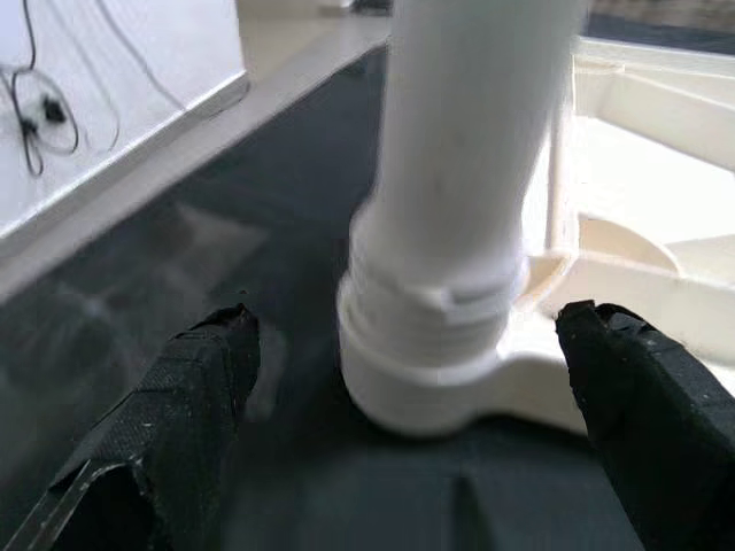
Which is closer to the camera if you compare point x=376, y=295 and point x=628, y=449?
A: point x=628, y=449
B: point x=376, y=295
A
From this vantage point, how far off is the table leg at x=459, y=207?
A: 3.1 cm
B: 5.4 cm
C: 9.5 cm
C
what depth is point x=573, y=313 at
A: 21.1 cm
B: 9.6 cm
B
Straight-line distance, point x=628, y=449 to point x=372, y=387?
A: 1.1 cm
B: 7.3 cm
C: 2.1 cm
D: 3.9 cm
B
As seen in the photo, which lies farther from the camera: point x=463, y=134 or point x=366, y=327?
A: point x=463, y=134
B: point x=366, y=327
B
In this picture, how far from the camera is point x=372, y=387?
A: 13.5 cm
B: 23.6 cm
A
